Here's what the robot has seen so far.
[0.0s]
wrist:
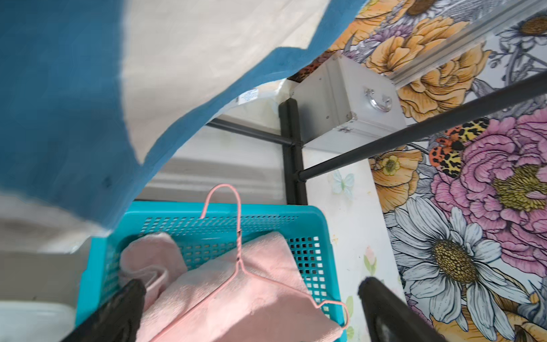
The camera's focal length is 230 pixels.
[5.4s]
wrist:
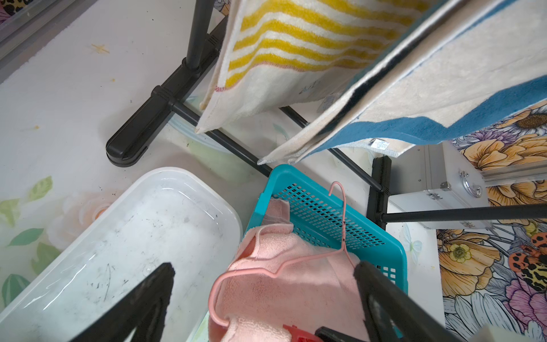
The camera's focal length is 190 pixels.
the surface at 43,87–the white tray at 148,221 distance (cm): 23
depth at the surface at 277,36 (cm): 16
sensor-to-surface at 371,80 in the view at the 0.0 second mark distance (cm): 57
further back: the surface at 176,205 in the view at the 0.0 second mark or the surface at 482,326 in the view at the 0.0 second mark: surface at 482,326 in the view at the 0.0 second mark
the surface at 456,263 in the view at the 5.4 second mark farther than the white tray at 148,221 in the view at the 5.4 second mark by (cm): 38
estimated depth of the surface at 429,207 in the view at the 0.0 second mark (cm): 70
